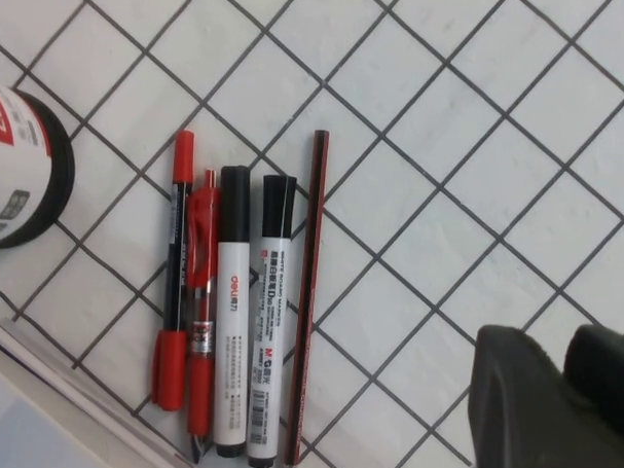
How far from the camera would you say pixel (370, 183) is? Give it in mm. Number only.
316
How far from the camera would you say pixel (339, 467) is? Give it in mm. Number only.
317
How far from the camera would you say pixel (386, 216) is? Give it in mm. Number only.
316
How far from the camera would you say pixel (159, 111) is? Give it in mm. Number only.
320
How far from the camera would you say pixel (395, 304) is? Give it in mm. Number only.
316
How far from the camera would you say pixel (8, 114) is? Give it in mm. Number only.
265
